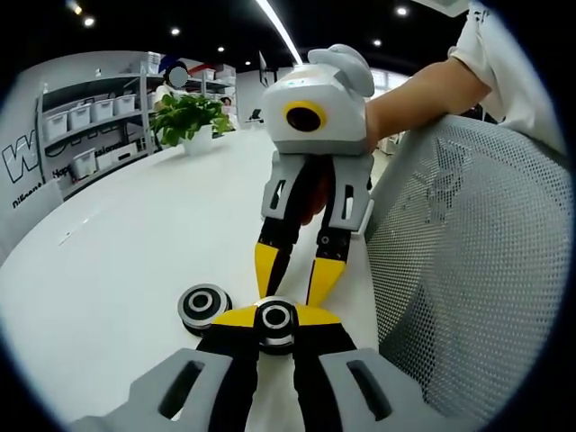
Check whether the surface at (239,85) lies at a greater depth than the wheel near (276,320). Write 1 for yes and 0 for no. 1
How far away from the viewer does the surface at (295,156) sit (millimetres)? Number only. 161
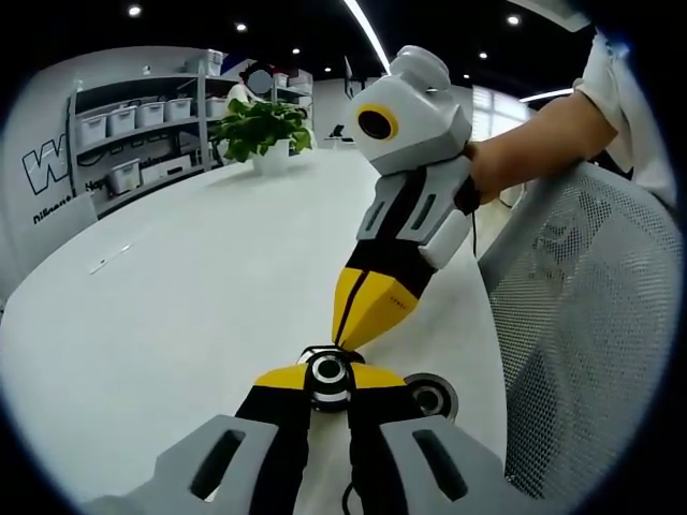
Check whether the surface at (407,98) lies at a greater depth than the potted plant near (259,128). Write 1 for yes and 0 for no. 0
How far away from the viewer does the wheel near (330,376) sit (millimetres)? Number only. 115
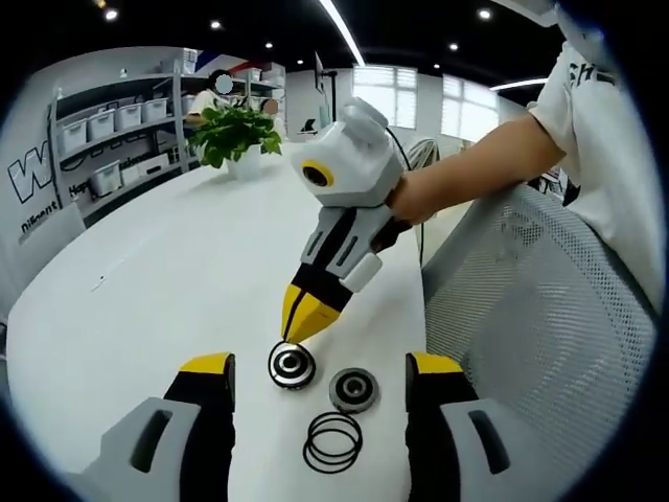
Check whether the potted plant near (235,130) lies at a greater depth than the surface at (405,120). Write 1 for yes and 0 for no. 0
How far away from the viewer does the surface at (257,387) sit (millimetres)? Number only. 174
